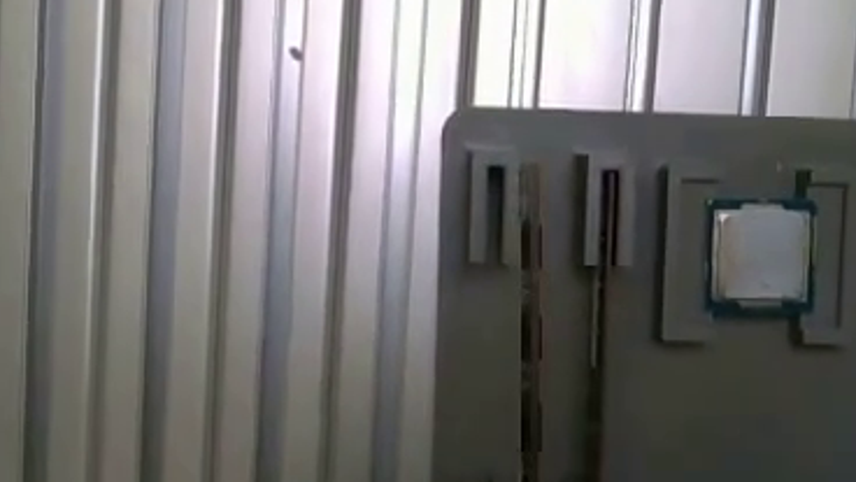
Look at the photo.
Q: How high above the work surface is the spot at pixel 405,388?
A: ~0.000 m
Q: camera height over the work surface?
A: ~0.312 m
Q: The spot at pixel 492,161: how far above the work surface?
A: ~0.026 m
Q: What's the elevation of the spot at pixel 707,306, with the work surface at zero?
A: ~0.017 m
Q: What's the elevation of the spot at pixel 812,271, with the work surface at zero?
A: ~0.019 m
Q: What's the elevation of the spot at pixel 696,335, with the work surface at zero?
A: ~0.017 m
